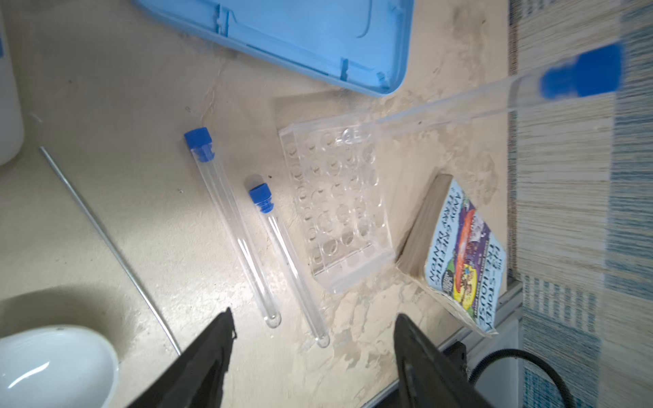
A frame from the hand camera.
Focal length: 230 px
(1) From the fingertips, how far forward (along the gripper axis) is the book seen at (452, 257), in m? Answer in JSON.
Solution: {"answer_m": 0.158}
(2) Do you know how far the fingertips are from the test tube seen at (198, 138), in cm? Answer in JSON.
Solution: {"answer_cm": 13.3}
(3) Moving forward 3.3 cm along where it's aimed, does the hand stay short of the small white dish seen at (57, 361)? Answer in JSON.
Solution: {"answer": false}
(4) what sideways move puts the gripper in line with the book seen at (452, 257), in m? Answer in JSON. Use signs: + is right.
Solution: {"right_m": 0.175}
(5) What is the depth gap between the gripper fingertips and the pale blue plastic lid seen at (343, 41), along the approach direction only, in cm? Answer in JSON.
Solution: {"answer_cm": 18.6}
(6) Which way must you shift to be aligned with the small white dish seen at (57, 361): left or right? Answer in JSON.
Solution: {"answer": "left"}
